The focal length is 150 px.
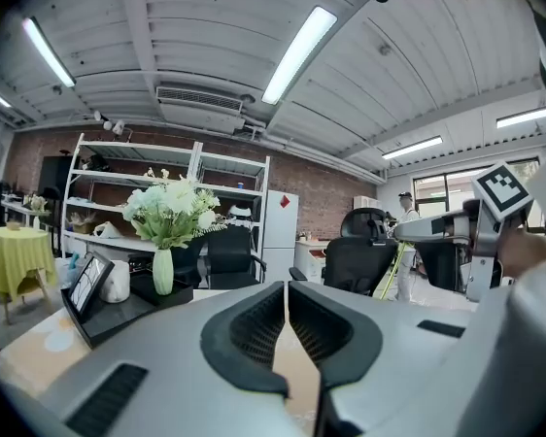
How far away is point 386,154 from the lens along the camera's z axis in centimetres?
224.2

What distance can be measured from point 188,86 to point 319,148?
2844 millimetres

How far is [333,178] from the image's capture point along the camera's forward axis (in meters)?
3.355

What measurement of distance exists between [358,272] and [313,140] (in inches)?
115.64

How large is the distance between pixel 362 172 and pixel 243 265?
3.483 metres

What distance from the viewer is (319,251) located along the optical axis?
99.46 inches

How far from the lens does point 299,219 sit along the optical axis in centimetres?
298.1

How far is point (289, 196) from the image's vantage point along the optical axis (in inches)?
86.55

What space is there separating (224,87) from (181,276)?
2.392 m

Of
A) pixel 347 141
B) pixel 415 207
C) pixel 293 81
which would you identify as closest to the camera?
pixel 293 81

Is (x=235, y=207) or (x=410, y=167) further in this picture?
(x=410, y=167)

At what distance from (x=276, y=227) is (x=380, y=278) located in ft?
4.979

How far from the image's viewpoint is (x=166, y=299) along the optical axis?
0.951 feet

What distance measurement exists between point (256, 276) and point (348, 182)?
10.659 ft

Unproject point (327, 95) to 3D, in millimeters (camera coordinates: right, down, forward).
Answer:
(754, -1746, 1602)

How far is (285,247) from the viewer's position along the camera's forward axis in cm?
218.1

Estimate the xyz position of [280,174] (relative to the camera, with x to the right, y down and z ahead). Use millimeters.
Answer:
(139, -880, 2830)

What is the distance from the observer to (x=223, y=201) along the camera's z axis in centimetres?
238.4

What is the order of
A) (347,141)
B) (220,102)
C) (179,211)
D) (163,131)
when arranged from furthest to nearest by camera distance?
(347,141) > (163,131) > (220,102) > (179,211)

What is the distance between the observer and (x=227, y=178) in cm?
243.2

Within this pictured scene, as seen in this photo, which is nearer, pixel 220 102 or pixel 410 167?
pixel 220 102

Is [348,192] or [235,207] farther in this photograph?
[348,192]

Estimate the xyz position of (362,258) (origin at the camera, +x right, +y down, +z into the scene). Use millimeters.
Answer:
(482, 224, 700)
